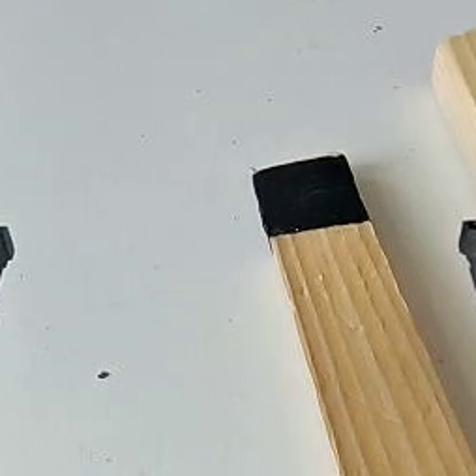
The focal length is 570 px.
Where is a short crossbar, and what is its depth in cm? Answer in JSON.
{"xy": [368, 411], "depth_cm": 11.4}
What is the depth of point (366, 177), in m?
0.152
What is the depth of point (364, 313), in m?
0.126
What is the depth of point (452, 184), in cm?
14.6
